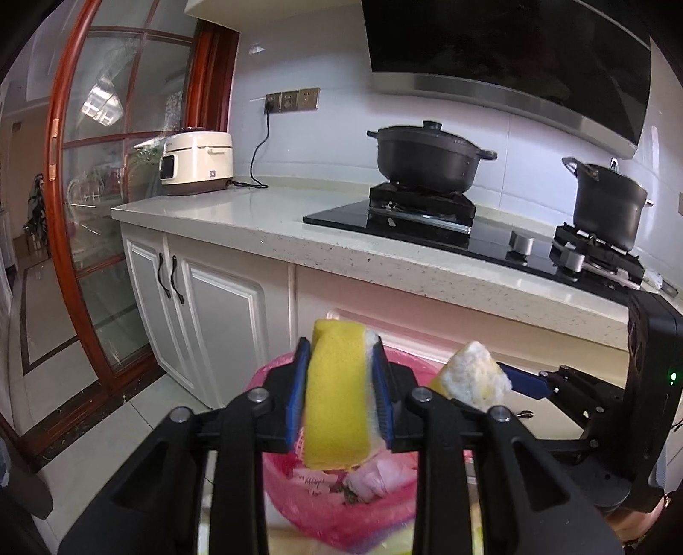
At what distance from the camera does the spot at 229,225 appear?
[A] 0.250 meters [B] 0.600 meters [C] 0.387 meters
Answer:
[C] 0.387 meters
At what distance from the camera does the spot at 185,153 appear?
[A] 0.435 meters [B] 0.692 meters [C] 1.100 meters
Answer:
[B] 0.692 meters
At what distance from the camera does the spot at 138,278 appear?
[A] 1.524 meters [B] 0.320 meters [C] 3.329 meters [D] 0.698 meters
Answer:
[D] 0.698 meters
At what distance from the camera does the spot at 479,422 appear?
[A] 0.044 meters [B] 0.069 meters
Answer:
[B] 0.069 meters
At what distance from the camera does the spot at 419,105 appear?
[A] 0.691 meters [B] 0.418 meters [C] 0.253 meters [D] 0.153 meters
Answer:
[A] 0.691 meters
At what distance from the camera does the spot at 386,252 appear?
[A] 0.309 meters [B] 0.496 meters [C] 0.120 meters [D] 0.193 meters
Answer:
[A] 0.309 meters
